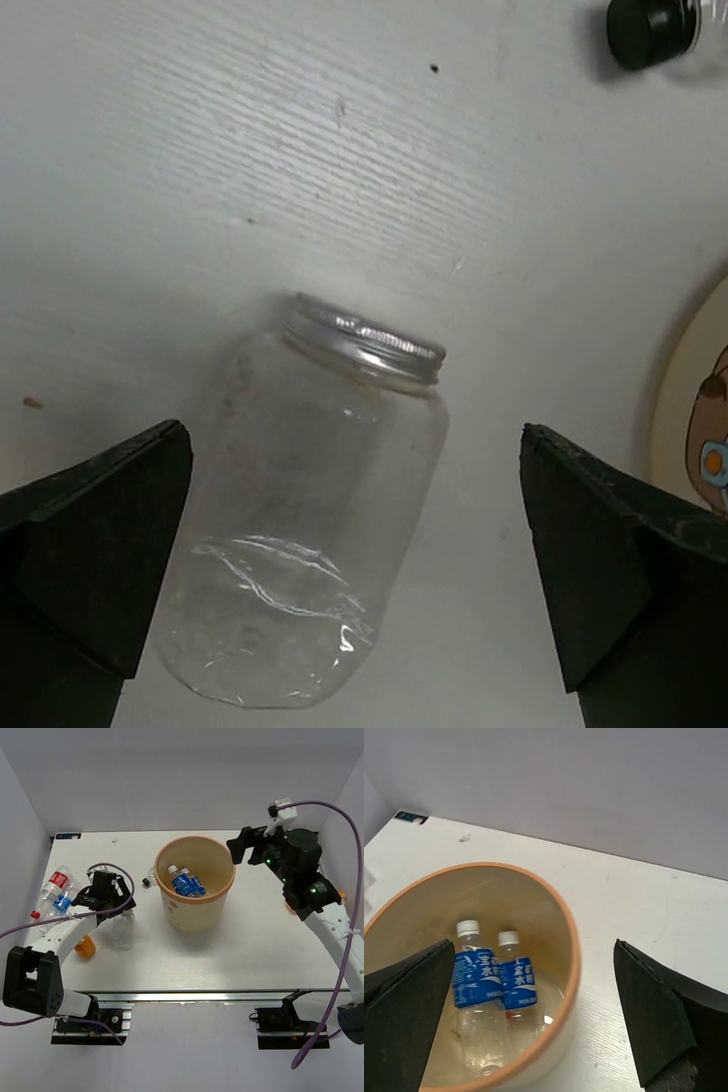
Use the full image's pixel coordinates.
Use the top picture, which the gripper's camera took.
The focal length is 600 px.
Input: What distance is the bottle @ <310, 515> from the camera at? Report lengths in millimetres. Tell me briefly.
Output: The z-distance from the camera to the bottle @ <310, 515> is 187 mm.
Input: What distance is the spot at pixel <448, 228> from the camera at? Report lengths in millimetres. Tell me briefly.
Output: The z-distance from the camera to the spot at pixel <448, 228> is 231 mm.
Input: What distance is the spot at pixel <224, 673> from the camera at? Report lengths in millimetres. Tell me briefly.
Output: The z-distance from the camera to the spot at pixel <224, 673> is 188 mm.
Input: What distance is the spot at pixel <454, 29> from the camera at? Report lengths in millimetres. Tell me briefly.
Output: The z-distance from the camera to the spot at pixel <454, 29> is 217 mm.
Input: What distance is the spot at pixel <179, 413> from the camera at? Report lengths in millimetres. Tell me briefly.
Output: The z-distance from the camera to the spot at pixel <179, 413> is 224 mm.
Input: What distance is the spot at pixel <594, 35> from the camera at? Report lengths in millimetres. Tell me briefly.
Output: The z-distance from the camera to the spot at pixel <594, 35> is 228 mm.
